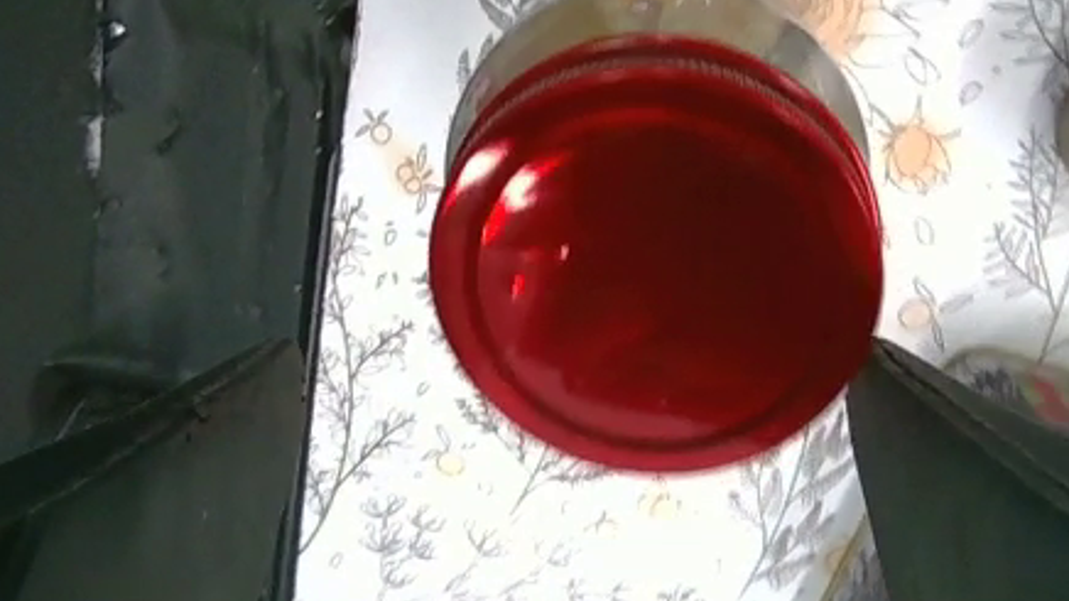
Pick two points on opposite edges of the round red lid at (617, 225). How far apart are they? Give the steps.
Actual size ≈ 5.8 cm
Edge pixels: (432, 225), (881, 225)
Size in the image = 881 - 432 = 449 px
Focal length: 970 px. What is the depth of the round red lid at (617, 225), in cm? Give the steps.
Distance = focal length × actual size / size in the image = 970 × 5.8 / 449 = 12.5 cm
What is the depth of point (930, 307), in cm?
27.2
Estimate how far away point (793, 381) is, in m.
0.13
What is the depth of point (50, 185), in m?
0.28
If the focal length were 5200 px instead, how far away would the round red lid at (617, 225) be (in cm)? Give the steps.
Distance = focal length × actual size / size in the image = 5200 × 5.8 / 449 = 67.2 cm
